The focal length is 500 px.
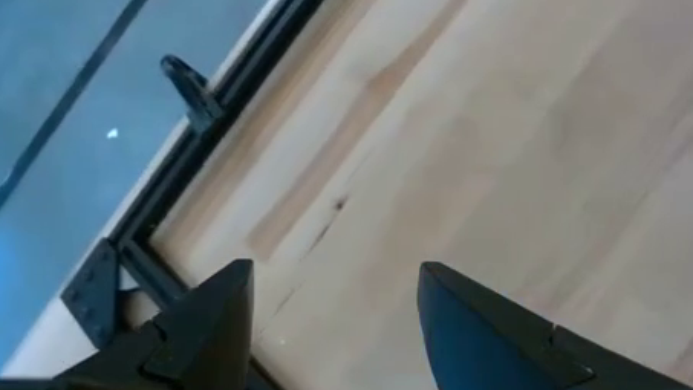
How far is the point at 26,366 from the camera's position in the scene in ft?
1.264

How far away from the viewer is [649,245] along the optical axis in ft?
0.904

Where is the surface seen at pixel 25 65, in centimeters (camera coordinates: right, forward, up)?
(-126.7, 183.5, 51.4)

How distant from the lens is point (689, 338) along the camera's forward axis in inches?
10.25

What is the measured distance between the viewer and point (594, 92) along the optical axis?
303mm

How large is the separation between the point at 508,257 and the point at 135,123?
1.515 metres

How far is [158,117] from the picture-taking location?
5.034 ft

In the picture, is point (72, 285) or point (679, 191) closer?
point (679, 191)

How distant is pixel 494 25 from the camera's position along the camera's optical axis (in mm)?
333

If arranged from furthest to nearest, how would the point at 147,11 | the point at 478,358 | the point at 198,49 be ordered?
1. the point at 147,11
2. the point at 198,49
3. the point at 478,358

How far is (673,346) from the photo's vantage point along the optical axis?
0.858 feet

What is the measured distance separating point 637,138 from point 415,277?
14.6cm

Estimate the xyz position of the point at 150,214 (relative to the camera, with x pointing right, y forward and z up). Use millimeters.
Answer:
(-154, 375, -16)

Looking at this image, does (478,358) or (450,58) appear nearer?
(478,358)

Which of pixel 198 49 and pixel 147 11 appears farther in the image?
pixel 147 11

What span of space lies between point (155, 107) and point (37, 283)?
27.99 inches

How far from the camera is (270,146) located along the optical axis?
367mm

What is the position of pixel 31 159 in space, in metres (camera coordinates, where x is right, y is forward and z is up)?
(-1.148, 1.697, 0.128)

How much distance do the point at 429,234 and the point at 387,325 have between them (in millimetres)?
61

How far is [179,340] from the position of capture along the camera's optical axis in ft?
0.224

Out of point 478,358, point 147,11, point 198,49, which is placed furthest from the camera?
point 147,11

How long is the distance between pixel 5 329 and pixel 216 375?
1.916m

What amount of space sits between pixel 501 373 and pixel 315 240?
26.9cm
